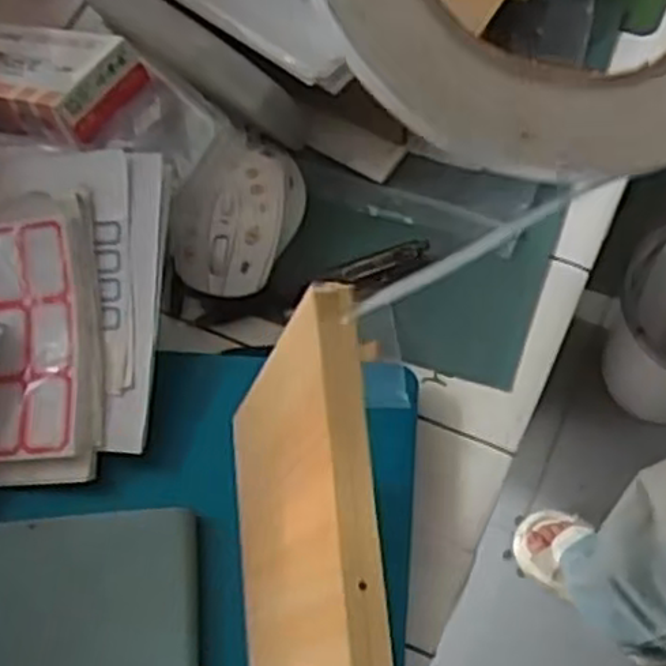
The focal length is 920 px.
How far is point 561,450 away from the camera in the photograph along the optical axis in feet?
3.936

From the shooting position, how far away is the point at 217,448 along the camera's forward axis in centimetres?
46.7

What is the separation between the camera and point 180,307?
20.73 inches

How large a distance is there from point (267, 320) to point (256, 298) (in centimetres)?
1.4

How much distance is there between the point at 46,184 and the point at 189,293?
0.310 feet

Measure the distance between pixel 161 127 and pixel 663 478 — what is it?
0.470 m

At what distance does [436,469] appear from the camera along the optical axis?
1.570 ft

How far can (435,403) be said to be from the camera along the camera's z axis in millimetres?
494

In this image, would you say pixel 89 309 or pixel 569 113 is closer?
pixel 569 113

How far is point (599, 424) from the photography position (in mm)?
1199

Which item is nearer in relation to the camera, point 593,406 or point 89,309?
point 89,309

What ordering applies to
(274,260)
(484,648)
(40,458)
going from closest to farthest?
(40,458), (274,260), (484,648)

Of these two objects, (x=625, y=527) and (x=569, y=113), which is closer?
(x=569, y=113)

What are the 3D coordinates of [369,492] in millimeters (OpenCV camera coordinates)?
(11, 47, 267)

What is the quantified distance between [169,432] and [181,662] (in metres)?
0.116

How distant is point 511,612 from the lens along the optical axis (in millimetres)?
1145

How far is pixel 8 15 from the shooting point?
0.637 metres

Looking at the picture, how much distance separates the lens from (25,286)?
46.8 centimetres

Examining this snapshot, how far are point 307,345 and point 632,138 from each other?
0.123 m

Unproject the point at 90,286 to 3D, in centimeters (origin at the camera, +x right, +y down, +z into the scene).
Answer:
(-11.9, -2.2, 46.6)

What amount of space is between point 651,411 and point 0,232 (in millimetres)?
946

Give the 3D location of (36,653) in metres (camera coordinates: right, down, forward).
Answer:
(-0.129, 0.139, 0.401)

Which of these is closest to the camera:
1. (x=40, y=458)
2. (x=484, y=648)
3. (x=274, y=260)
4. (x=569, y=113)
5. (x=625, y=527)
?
(x=569, y=113)
